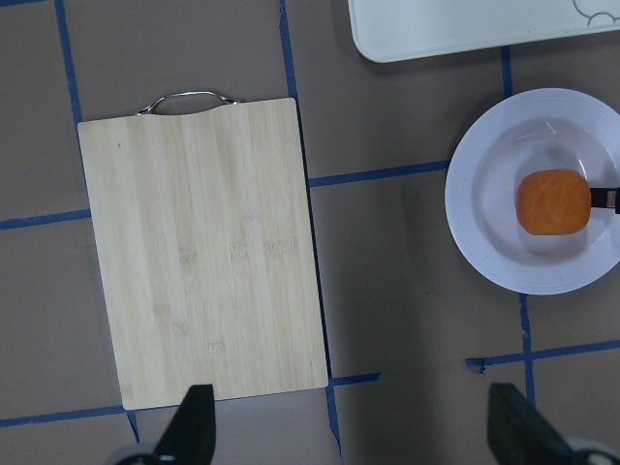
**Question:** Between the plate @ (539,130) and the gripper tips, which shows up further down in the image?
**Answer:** the gripper tips

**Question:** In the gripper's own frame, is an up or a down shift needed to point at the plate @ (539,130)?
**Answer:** up

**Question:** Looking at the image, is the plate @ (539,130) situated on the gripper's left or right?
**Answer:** right

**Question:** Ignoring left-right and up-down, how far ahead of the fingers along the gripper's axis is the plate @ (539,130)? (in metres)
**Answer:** 0.35

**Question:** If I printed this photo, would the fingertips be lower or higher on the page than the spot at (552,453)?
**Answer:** higher

